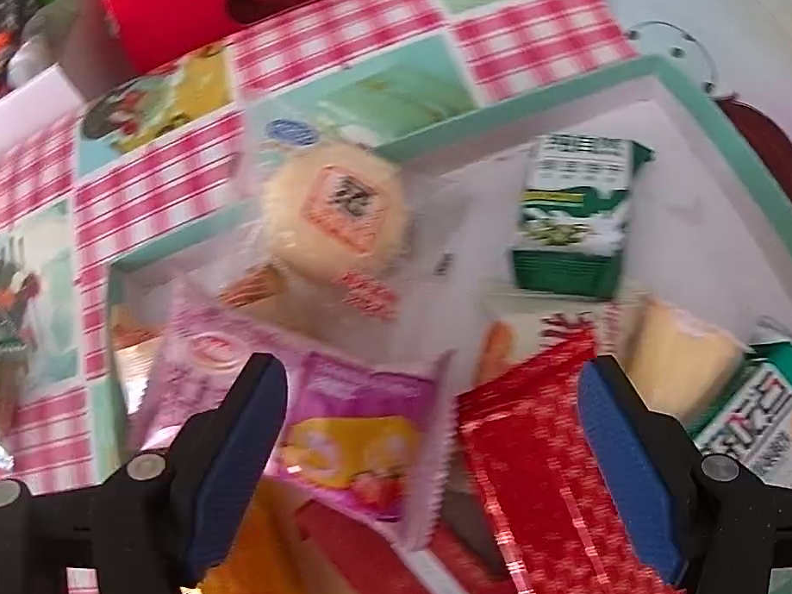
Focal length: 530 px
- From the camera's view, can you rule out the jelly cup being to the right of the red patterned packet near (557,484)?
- No.
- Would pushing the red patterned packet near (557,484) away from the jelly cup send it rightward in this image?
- No.
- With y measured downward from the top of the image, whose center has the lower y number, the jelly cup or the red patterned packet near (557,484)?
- The jelly cup.
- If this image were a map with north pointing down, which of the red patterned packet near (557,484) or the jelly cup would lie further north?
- The red patterned packet.
